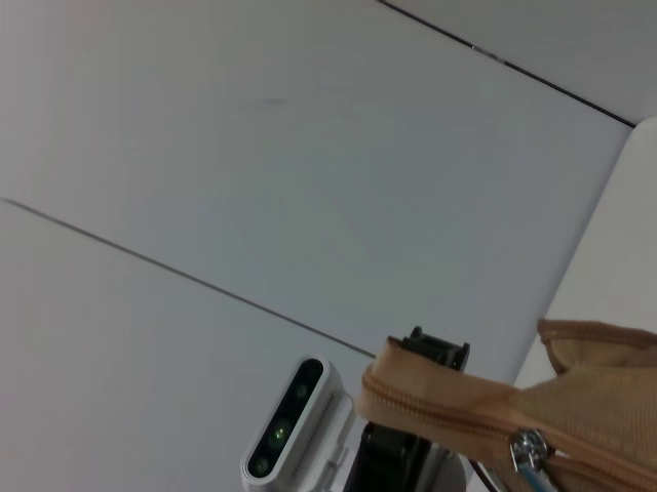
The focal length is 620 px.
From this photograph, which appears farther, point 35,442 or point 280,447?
point 35,442

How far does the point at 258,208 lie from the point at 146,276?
15.8 centimetres

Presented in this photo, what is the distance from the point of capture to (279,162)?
2.507 feet

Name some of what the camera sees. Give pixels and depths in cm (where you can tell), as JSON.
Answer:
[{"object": "bag", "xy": [585, 420]}, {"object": "zipper", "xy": [452, 415], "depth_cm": 21.5}, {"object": "silver slider", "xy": [531, 451]}]

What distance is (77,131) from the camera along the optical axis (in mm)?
739

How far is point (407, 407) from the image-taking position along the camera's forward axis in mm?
216

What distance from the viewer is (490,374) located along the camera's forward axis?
0.81m

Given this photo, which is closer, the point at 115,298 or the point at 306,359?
the point at 306,359

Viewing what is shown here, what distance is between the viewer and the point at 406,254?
0.79 m

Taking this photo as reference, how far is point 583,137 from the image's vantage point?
79.9cm

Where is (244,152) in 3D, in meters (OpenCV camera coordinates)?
(-0.110, -0.117, 0.759)

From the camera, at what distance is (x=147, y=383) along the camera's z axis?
2.515ft

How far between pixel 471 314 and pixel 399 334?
0.317 feet

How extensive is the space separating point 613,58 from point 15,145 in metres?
0.68

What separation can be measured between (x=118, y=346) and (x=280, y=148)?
313 millimetres

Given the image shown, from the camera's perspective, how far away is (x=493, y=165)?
0.79 m

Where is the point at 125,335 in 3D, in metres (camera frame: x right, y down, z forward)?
(-0.255, 0.107, 0.760)
